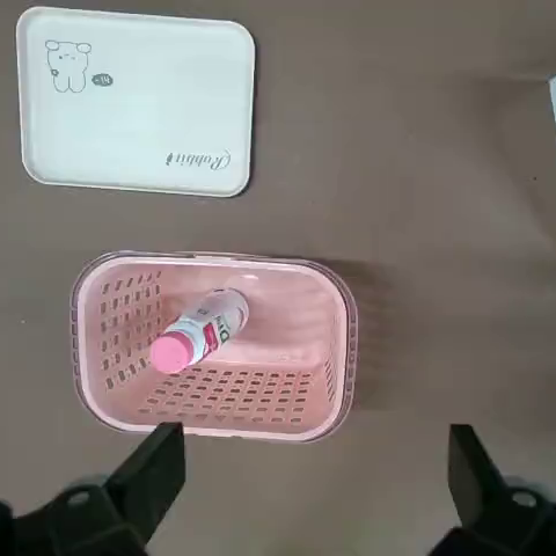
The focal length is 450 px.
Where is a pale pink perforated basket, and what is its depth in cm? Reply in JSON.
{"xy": [278, 382], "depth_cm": 60.6}
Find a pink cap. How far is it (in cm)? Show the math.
Pixel: (173, 350)
Endpoints: (151, 352), (192, 352)
Size in the image = 192 - 151 = 41 px
Physical size ≈ 3.9 cm
Distance = focal length · physical size / size in the image = 450 · 3.9 / 41 = 42.8 cm
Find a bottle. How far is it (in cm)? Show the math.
Pixel: (217, 319)
Endpoints: (183, 313), (214, 351)
Size in the image = √((214 - 183)² + (351 - 313)²) = 49 px
Physical size ≈ 5.3 cm
Distance = focal length · physical size / size in the image = 450 · 5.3 / 49 = 48.7 cm
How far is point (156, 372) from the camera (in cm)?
59.1
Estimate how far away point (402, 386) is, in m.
0.654
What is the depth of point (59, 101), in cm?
59.5
